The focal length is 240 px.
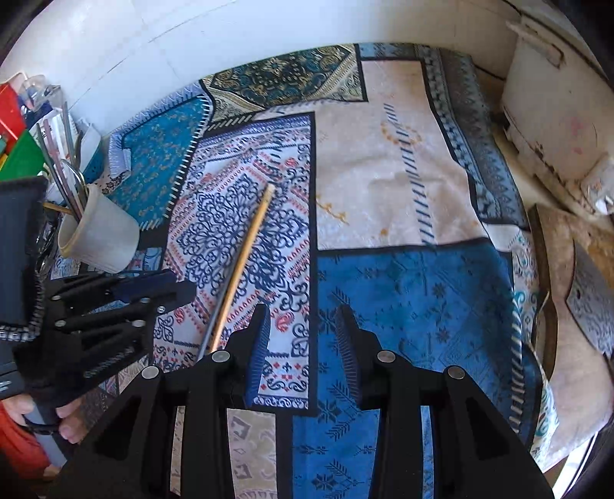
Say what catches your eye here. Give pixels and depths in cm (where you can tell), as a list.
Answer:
- white box-like appliance [557,114]
- tabletop [384,172]: 22.1 cm
- cream ceramic cup [98,235]: 19.3 cm

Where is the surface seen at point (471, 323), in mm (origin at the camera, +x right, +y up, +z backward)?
(145, -59, -156)

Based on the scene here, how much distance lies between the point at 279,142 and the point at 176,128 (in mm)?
230

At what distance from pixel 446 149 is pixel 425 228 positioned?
119mm

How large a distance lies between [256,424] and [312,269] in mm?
147

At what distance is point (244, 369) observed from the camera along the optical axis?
74 mm

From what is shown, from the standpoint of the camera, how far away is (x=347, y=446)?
0.14m

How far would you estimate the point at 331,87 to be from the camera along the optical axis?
0.29 metres

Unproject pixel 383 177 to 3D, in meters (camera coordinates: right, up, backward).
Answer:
(0.084, 0.077, -0.219)

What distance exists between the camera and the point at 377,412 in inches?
5.86

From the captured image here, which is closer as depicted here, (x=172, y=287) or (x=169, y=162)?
(x=172, y=287)

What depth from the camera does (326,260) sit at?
202 mm

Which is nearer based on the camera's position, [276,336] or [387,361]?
[387,361]

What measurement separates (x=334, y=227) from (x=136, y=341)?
17.7 cm

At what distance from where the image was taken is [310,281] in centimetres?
19.8

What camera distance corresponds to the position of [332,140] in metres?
0.25

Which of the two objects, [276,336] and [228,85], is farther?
[228,85]

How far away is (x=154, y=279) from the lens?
155 millimetres
